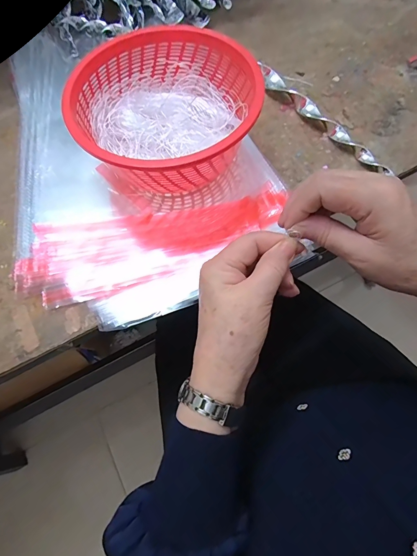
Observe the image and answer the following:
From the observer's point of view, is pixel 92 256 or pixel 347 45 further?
pixel 347 45

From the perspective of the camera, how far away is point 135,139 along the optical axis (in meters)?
0.34

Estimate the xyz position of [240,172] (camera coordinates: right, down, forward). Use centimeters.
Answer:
(3.6, -11.8, 36.5)

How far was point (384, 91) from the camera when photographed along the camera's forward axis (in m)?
0.41

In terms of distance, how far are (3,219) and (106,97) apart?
174 millimetres

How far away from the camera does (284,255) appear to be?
9.70 inches

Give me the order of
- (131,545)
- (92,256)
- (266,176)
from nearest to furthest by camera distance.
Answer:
(131,545) → (92,256) → (266,176)

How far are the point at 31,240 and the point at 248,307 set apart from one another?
0.24m

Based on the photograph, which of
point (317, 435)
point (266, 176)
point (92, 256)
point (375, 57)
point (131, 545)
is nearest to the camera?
point (131, 545)

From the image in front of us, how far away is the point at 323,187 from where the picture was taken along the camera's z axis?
222 mm

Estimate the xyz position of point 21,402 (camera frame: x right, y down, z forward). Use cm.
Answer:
(-47.8, 31.9, 83.3)

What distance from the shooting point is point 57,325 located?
311 millimetres

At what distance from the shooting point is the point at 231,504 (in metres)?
0.24

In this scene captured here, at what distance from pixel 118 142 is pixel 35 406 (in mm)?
773

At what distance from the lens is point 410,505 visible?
8.30 inches

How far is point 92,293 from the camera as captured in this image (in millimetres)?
310

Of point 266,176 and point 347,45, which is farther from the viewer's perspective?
point 347,45

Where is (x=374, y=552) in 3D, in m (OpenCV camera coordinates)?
(0.099, 0.164, 0.196)

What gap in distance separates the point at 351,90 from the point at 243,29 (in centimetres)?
18.6

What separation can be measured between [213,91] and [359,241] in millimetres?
252

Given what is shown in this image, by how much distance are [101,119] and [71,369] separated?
2.252 feet

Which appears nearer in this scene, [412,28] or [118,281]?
[118,281]

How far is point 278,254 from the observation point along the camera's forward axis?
0.25 m
